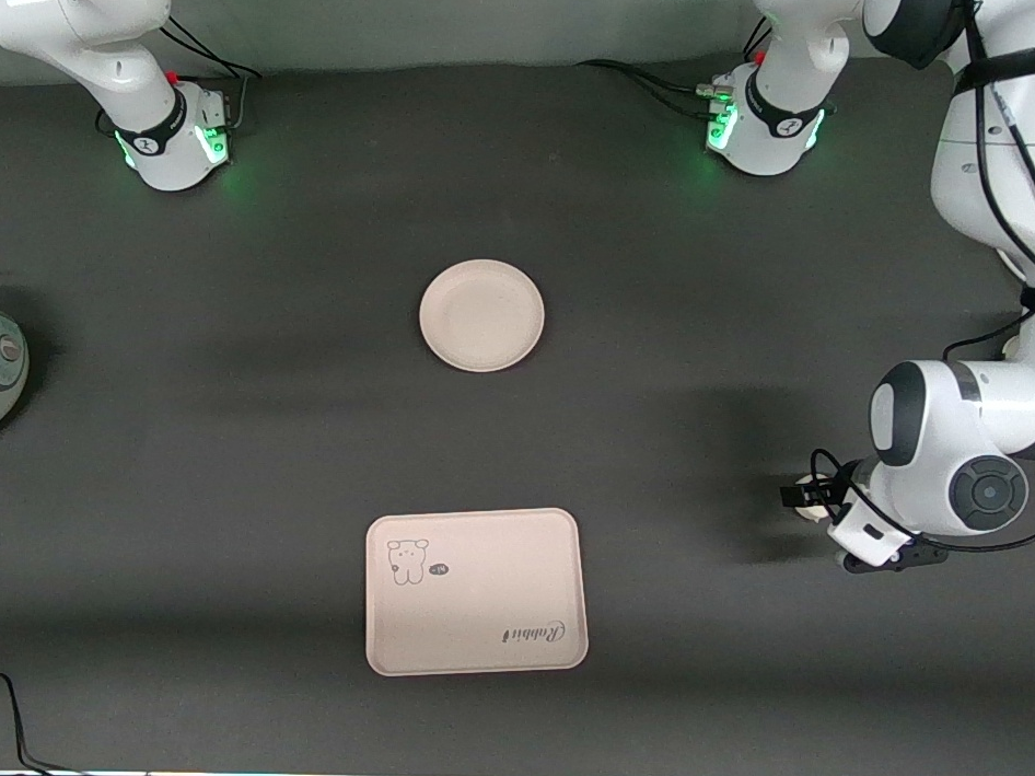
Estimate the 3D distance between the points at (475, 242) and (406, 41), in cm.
42.2
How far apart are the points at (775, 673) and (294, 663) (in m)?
0.649
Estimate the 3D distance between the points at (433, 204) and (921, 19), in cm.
74.4
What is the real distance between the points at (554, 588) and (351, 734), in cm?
33.5
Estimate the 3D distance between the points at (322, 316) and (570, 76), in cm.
64.7
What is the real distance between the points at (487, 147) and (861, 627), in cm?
94.7
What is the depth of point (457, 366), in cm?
111.6
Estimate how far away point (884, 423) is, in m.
0.730
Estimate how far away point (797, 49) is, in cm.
99.9
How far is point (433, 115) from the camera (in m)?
1.291
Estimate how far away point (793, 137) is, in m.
1.154
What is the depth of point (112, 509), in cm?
107.4
